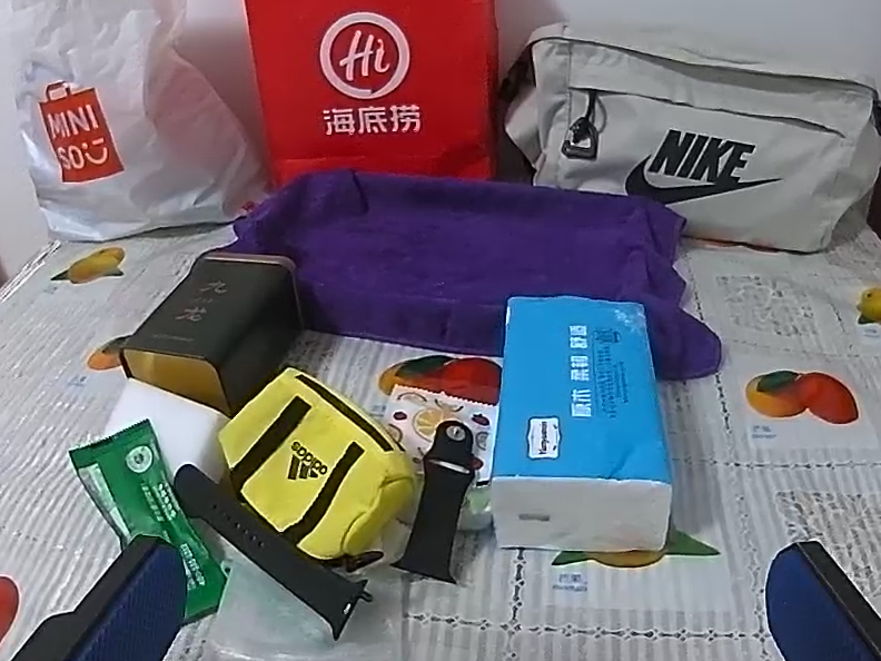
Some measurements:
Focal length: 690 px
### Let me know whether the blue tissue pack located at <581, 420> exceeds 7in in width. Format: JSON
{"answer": false}

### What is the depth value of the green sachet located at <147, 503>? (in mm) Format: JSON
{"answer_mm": 339}

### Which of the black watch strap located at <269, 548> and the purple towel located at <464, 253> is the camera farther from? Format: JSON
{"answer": "purple towel"}

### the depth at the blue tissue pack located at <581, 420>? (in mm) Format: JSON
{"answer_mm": 339}

